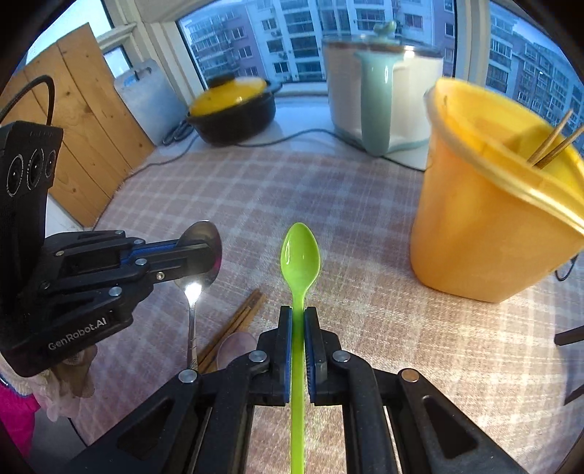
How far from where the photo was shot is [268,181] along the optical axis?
27.0 cm

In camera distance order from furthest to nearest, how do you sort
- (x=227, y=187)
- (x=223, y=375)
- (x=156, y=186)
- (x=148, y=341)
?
(x=156, y=186) > (x=227, y=187) > (x=148, y=341) > (x=223, y=375)

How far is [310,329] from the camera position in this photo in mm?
97

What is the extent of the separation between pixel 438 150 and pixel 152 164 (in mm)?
503

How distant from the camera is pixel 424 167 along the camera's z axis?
240mm

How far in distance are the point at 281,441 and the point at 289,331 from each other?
11.5cm

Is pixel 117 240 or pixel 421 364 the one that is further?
pixel 421 364

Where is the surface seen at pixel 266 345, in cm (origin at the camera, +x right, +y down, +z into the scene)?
(-1.1, 3.8, 8.9)

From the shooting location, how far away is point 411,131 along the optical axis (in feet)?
0.74

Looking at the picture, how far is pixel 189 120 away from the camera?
30.2 cm

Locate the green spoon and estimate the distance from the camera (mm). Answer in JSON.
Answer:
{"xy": [300, 255], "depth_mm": 136}

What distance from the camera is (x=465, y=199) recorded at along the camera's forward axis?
0.08m

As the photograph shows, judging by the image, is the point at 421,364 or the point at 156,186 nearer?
the point at 421,364

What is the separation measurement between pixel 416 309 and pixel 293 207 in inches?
6.32

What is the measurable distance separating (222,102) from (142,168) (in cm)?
25.9

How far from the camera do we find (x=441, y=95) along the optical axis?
0.264ft

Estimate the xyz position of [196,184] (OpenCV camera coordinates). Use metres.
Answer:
(-0.144, -0.104, 0.303)

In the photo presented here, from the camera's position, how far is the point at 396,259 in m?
0.19

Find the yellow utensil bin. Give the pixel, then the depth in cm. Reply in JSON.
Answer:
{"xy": [485, 226], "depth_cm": 7.9}
